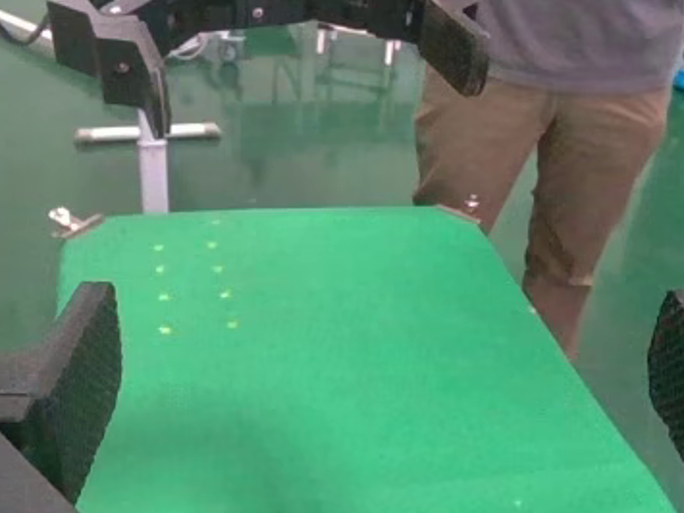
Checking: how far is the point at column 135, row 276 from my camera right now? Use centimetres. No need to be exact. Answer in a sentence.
Looking through the camera, the point at column 135, row 276 is about 111 cm away.

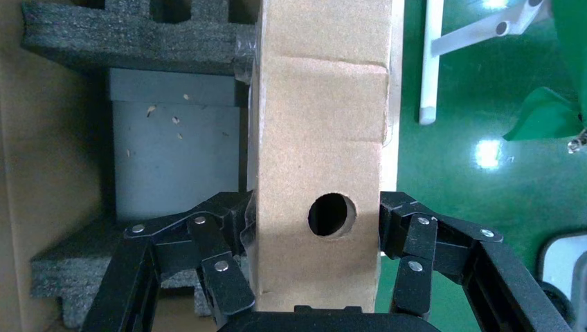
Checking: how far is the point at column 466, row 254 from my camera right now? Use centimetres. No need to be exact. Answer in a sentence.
Looking through the camera, the point at column 466, row 254 is about 11 cm away.

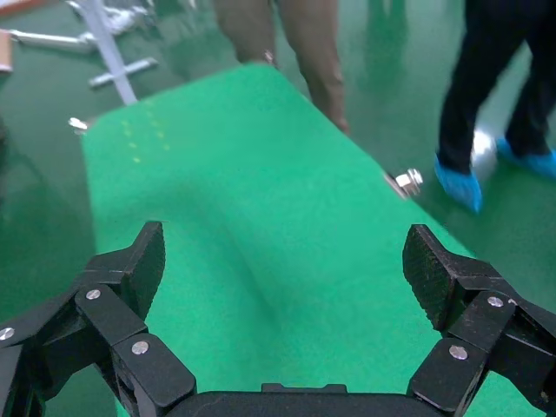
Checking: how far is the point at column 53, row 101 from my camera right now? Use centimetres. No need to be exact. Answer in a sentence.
Looking through the camera, the point at column 53, row 101 is about 258 cm away.

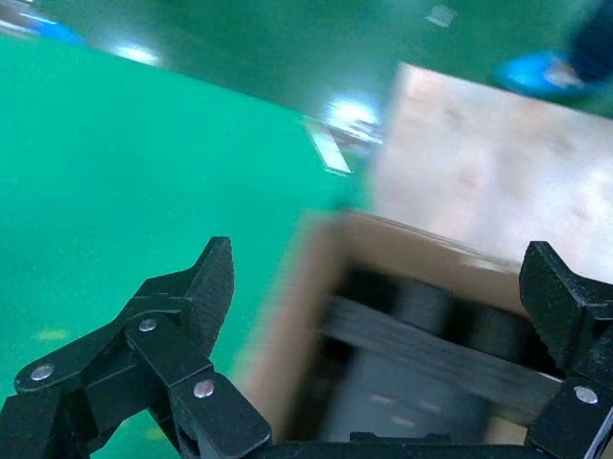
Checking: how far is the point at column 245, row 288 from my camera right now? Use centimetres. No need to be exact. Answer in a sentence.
Looking through the camera, the point at column 245, row 288 is about 56 cm away.

